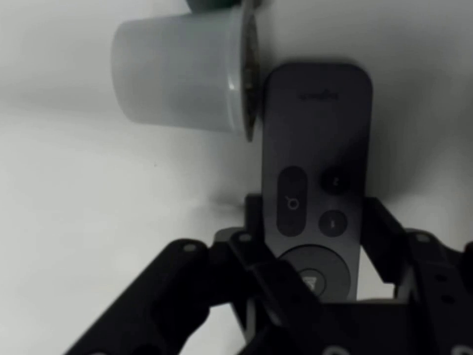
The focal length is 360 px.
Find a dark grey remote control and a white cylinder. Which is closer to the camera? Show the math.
Dark grey remote control: pixel (318, 94), depth ≈ 15.0 cm
White cylinder: pixel (185, 57), depth ≈ 12.8 cm
Depths: 12.8 < 15.0
Answer: white cylinder
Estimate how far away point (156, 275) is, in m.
0.10
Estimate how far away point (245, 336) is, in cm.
11.3
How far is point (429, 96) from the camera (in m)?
0.16
